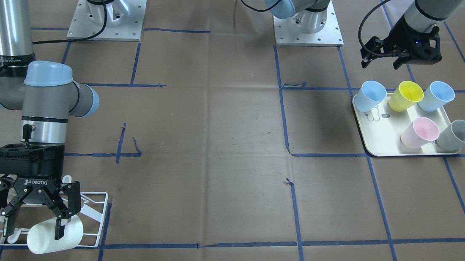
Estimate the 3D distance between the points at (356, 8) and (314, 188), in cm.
78.9
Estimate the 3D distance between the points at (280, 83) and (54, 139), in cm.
68.6
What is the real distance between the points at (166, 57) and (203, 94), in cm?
20.5
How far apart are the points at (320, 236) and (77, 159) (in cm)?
69.1
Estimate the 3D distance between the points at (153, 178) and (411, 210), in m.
0.713
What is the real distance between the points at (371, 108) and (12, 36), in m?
0.965
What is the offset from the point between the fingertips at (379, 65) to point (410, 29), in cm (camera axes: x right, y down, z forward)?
-0.8, -5.6, -15.0
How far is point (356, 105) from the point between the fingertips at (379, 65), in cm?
17.1
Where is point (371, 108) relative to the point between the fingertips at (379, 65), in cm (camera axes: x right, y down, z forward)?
4.3, 11.7, 13.4
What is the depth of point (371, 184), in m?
0.833
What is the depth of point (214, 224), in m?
0.764
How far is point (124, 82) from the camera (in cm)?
96.4
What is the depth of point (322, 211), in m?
0.792
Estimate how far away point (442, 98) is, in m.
0.919
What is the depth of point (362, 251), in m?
0.744
